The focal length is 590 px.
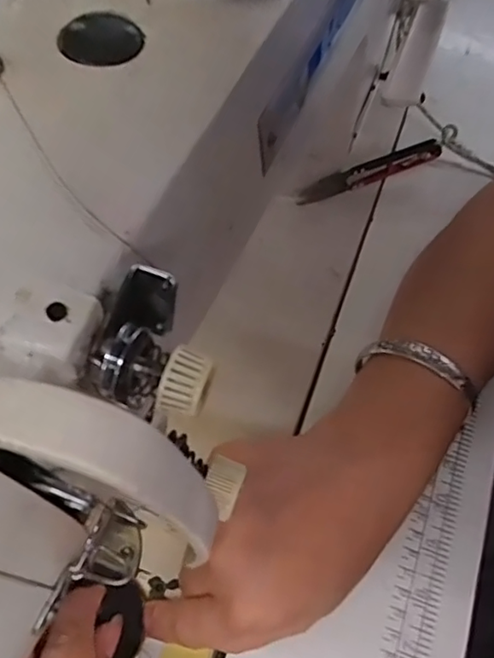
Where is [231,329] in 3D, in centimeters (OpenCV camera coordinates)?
(-0.9, 0.0, 36.0)

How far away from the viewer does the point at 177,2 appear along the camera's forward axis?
6.27 inches

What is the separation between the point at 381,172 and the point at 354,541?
261mm

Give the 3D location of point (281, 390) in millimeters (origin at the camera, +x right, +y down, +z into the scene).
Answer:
(21, 37, 349)

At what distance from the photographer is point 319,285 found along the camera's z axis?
1.251 ft

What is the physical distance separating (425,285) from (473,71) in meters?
0.300

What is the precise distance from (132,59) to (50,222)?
0.053 m

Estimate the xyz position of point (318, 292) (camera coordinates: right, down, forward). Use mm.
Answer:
(47, -24, 379)

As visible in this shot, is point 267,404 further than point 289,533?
Yes

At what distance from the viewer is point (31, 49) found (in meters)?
0.151

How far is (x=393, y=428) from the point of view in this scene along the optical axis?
0.894ft

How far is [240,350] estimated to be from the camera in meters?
0.355

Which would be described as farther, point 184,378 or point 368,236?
point 368,236

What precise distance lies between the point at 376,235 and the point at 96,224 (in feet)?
0.989

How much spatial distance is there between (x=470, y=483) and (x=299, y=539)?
13.3 cm

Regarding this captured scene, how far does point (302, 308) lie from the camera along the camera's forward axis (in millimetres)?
372

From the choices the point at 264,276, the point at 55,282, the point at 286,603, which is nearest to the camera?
the point at 55,282

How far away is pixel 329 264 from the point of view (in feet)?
1.267

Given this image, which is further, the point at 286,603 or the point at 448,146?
the point at 448,146

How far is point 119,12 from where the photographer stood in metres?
0.156

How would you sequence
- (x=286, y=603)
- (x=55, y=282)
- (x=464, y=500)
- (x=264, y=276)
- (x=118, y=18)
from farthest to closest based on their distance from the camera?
(x=264, y=276) → (x=464, y=500) → (x=286, y=603) → (x=118, y=18) → (x=55, y=282)

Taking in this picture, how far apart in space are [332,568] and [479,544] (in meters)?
0.116

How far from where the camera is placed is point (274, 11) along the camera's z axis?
6.79 inches
